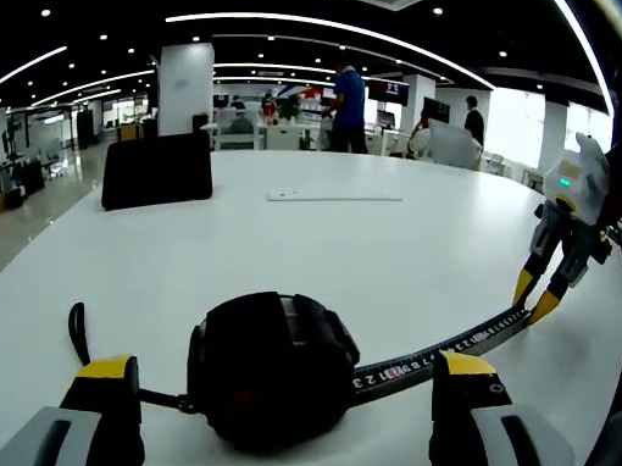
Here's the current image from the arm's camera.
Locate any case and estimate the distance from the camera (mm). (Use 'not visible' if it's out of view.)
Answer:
(273, 369), 92 mm
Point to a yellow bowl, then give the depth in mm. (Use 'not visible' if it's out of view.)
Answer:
not visible
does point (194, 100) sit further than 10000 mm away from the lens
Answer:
No.
